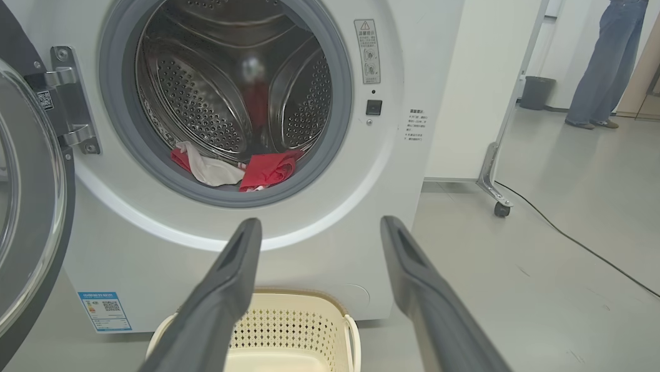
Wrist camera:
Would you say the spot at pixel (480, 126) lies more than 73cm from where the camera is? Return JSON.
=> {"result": true}
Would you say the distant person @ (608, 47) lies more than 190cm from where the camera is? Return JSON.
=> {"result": true}
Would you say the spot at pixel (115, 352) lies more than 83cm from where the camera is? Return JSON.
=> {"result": false}
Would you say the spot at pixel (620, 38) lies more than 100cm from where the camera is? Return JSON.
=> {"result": true}
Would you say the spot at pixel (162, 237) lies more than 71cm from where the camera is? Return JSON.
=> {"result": false}
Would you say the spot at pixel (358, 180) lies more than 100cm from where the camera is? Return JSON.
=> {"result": false}
